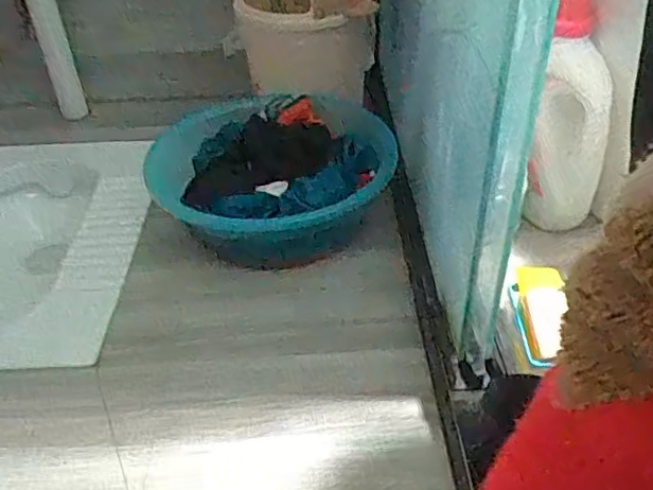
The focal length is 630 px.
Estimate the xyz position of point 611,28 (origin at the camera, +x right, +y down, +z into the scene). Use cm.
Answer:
(34.6, -26.4, 76.2)

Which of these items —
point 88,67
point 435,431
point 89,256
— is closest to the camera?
point 435,431

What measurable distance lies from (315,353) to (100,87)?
0.85 m

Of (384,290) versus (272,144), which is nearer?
(384,290)

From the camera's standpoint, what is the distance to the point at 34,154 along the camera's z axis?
1115 mm

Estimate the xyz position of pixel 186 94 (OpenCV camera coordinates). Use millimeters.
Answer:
(-302, -322, 1347)

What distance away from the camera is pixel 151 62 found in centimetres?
122.0

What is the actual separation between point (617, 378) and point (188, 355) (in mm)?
568

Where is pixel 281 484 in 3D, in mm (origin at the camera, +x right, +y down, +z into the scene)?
(-44, 232, 608)

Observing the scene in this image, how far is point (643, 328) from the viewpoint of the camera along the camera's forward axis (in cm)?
25.9

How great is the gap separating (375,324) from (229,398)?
207 millimetres

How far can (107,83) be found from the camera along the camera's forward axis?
130.8cm

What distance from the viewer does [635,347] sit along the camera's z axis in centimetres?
26.0

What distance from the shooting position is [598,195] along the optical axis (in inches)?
33.80

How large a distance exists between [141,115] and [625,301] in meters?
1.26

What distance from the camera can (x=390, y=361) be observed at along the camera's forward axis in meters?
0.71

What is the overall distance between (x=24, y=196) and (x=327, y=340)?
647 mm

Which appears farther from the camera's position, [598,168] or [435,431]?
[598,168]

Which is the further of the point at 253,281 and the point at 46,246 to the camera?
the point at 46,246

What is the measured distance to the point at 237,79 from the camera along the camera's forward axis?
1.31m

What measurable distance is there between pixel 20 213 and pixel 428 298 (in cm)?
75.0

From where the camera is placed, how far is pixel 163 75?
1285mm

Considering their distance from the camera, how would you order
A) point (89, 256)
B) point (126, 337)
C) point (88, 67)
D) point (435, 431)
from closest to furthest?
point (435, 431) → point (126, 337) → point (89, 256) → point (88, 67)
